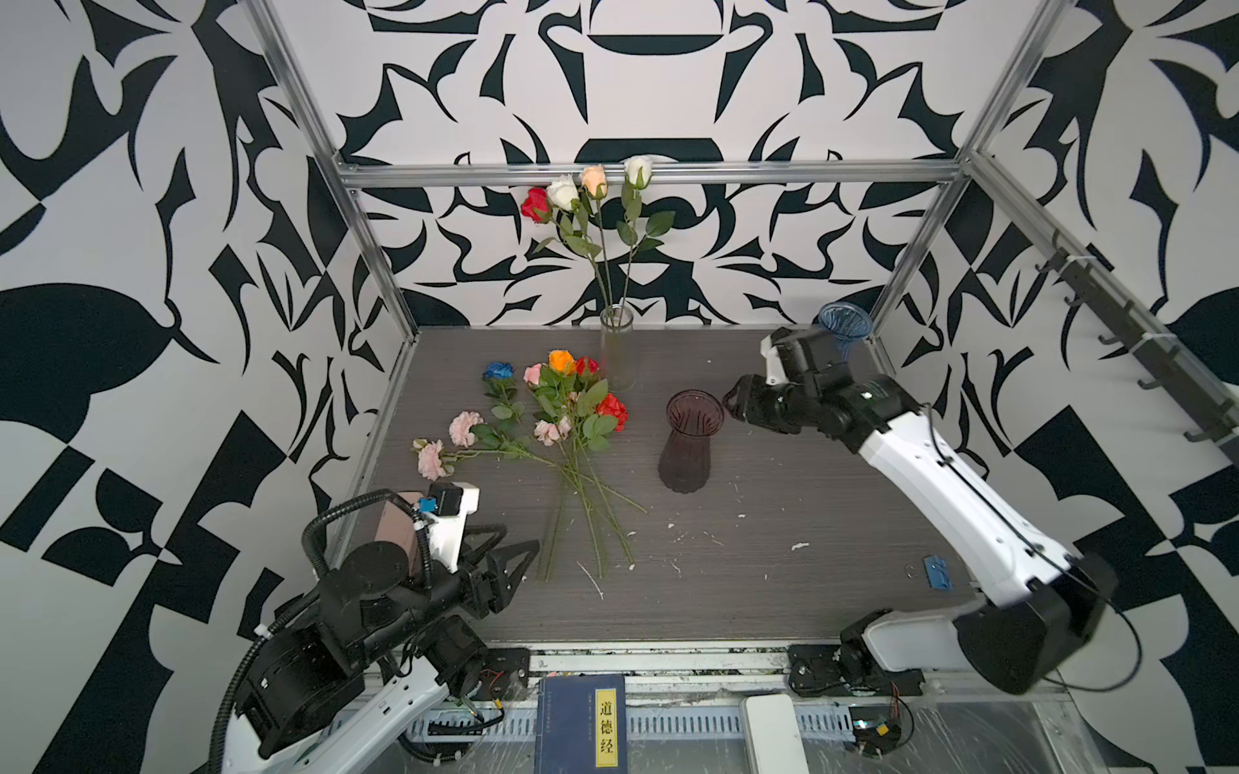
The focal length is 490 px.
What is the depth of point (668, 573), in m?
0.860
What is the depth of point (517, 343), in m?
1.235
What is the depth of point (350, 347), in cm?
103.1
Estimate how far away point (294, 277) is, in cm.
85.8
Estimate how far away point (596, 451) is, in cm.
100.6
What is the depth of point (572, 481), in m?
0.944
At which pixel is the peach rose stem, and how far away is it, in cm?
(594, 179), 88.4 cm
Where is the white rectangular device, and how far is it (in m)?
(772, 731), 0.664 m
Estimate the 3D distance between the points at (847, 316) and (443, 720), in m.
1.005
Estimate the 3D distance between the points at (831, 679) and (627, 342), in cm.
68.6
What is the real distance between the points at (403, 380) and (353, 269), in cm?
27.7
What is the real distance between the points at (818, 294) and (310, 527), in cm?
114.9
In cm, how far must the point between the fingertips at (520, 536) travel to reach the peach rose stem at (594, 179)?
62.3
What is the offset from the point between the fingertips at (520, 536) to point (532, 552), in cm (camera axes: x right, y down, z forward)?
2.1, 0.9, -3.3
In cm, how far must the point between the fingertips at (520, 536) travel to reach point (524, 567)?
5.2
